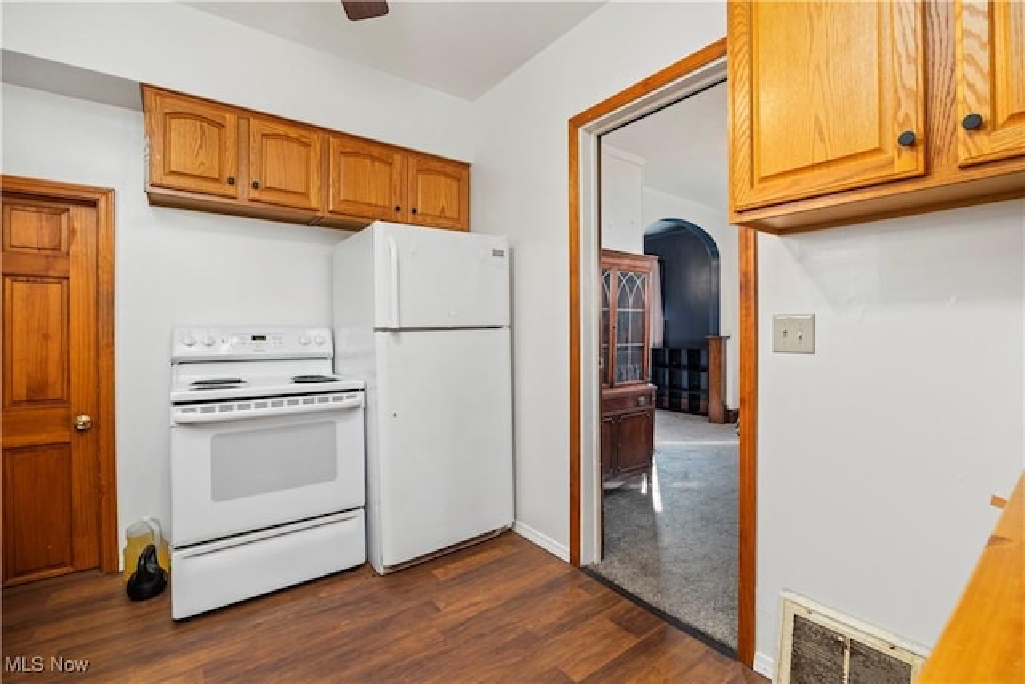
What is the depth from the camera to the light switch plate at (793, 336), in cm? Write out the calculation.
Edges: (772, 333), (815, 333)
Physical span parallel to the image plane ≈ 14.4 cm
Span in pixels = 815 - 772 = 43 px
Focal length ≈ 470 px
Distance from the camera = focal length * physical span / span in pixels = 470 * 14.4 / 43 = 157.4 cm
